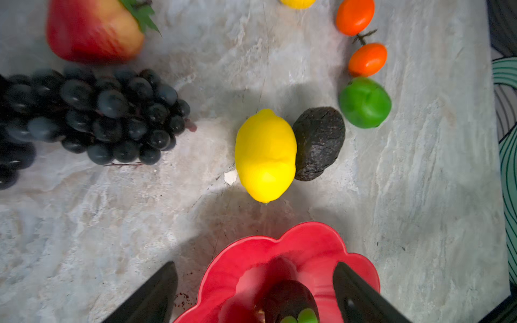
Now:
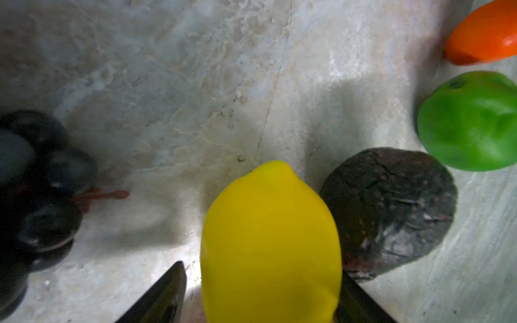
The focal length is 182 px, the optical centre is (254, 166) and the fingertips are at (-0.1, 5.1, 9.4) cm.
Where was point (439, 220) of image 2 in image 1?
[336, 138]
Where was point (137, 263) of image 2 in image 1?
[196, 167]
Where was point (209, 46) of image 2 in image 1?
[234, 67]
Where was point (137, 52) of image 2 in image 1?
[205, 68]
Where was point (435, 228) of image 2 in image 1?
[333, 142]
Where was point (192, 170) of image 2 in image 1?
[224, 121]
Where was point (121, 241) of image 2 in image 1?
[190, 153]
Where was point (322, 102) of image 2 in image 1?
[287, 94]
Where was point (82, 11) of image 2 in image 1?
[187, 53]
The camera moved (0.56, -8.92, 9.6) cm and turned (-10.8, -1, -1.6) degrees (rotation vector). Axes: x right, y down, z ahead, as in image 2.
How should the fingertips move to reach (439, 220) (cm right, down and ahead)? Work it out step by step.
In image 1: (336, 138)
Lens distortion: small, but non-square pixels can throw off triangulation
Depth ≈ 8.0 cm
Right of the camera ≈ 8.2 cm
Down from the camera ≈ 2.2 cm
Offset = (right, down, depth) - fingertips = (8.2, 2.2, 8.0) - (-0.1, 5.1, 9.4) = (8.3, -2.9, -1.4) cm
Between the fingers? no
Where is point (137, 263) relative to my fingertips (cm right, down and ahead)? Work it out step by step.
In image 1: (196, 167)
Lens distortion: small
With the camera's turn undone = (196, 167) rotated by (10.8, 1, 1.6) degrees = (199, 131)
Disparity in y = 131 - 263 = -132 px
Pixels from centre = 131 - 166 = -35 px
Depth = (focal length × move down - pixels from centre × move ahead) / disparity = (182 × (-8.92) - (-35) × 9.6) / (-132) = (-1623.44 - (-336)) / (-132) = -1287.44 / (-132) = 9.8 cm
Right of the camera ≈ -6.4 cm
Down from the camera ≈ 5.0 cm
Offset = (right, down, depth) - fingertips = (-6.4, 5.0, 9.8) - (-0.1, 5.1, 9.4) = (-6.3, -0.1, 0.4) cm
Between the fingers? no
